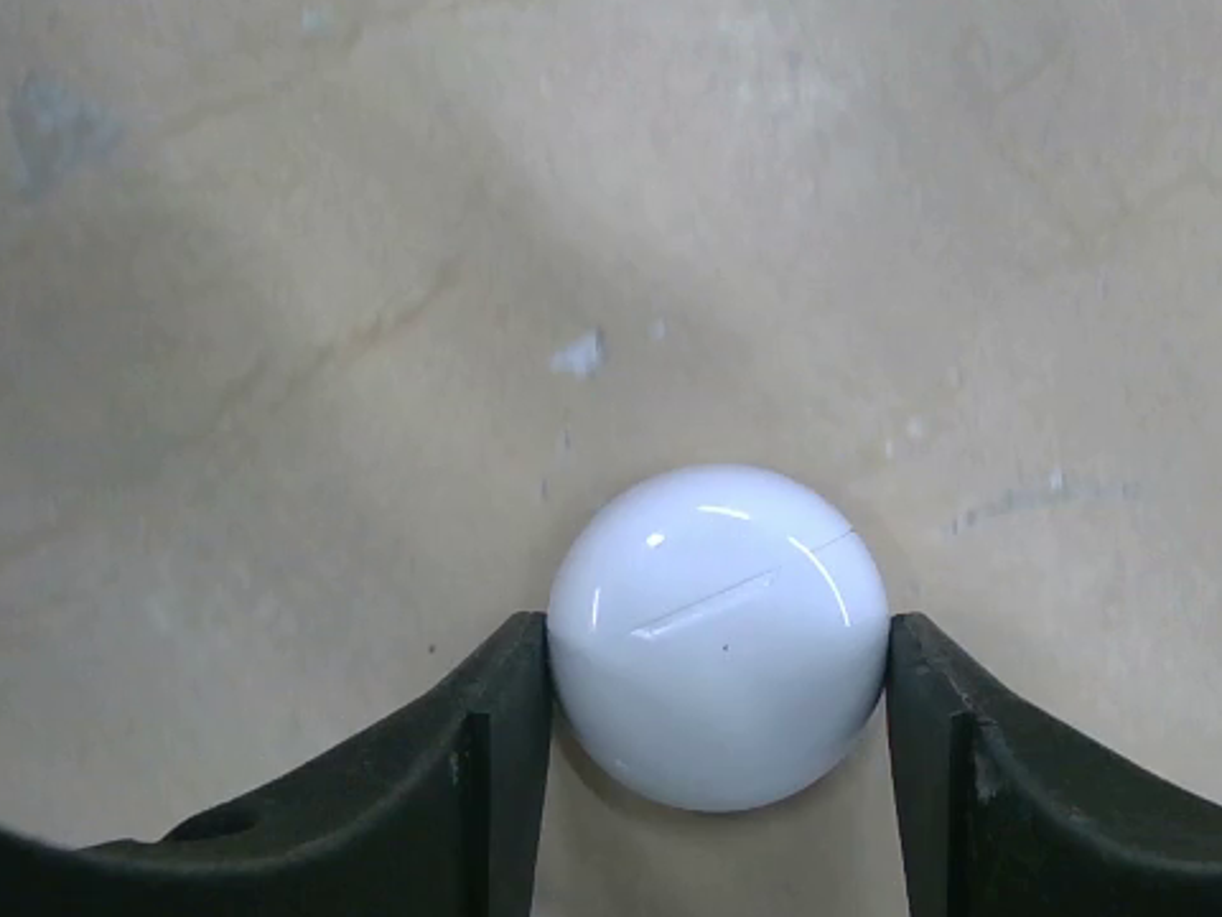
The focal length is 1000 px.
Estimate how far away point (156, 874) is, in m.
0.05
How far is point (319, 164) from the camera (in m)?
0.15
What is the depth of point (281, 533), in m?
0.15
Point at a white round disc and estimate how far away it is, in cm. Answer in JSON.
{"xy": [716, 604], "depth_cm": 13.3}
